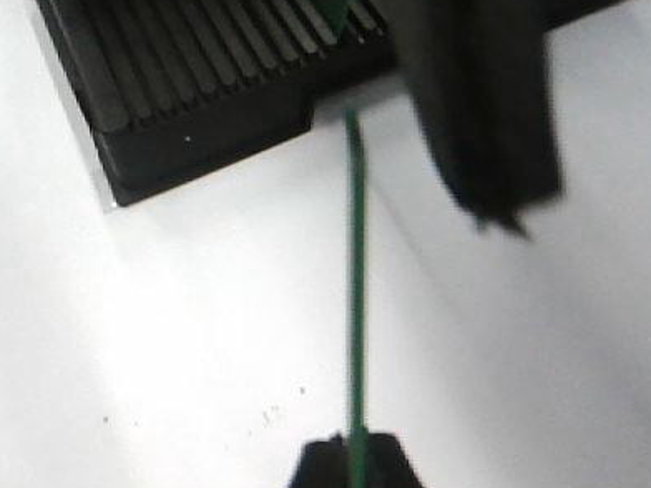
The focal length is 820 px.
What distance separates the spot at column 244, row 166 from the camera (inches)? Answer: 14.5in
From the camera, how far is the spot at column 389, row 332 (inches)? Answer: 12.6in
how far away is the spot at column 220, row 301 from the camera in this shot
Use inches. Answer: 13.1in
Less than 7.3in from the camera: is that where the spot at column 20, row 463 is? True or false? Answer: False
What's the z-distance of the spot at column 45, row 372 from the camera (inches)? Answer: 12.8in
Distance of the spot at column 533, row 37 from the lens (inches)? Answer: 2.5in
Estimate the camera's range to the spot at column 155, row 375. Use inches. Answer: 12.6in
